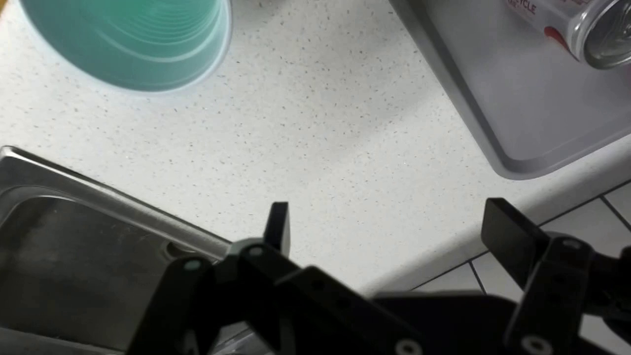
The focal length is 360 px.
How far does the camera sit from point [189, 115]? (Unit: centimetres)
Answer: 34.3 cm
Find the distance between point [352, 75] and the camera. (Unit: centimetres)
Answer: 33.2 cm
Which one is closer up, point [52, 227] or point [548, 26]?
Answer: Point [548, 26]
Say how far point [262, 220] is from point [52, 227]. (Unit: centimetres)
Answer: 39.8 cm
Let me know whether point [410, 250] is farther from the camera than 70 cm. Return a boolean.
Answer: False
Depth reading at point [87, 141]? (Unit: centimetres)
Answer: 34.9 cm
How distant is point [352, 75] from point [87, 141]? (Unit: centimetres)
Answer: 26.3 cm
